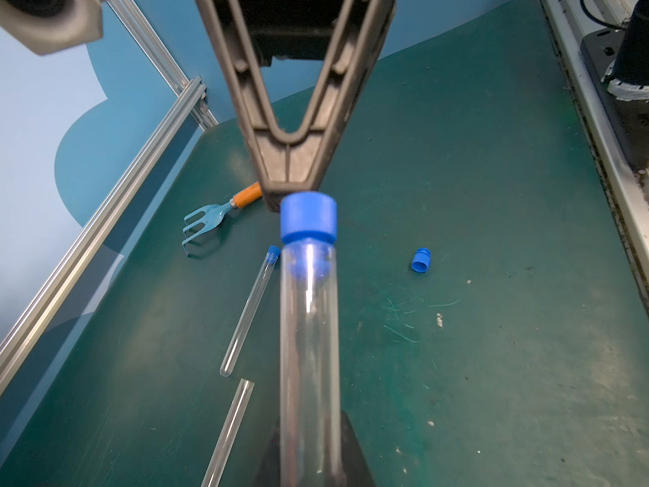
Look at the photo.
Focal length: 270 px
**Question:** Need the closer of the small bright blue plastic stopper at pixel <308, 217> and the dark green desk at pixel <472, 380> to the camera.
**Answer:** The small bright blue plastic stopper.

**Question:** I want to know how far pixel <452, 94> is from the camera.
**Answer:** 0.40 meters.

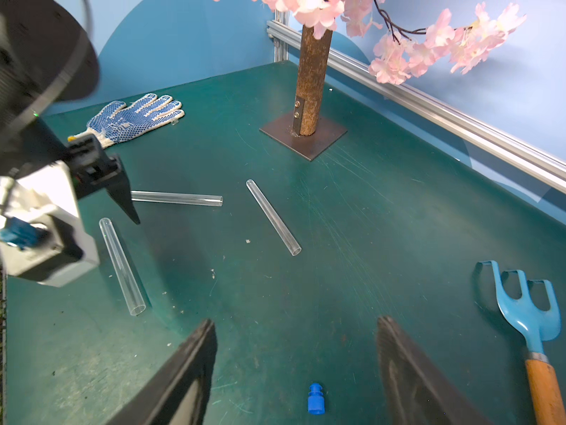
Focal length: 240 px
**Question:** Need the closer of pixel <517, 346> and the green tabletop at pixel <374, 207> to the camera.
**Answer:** Pixel <517, 346>.

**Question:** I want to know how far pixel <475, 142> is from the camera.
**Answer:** 0.42 meters.

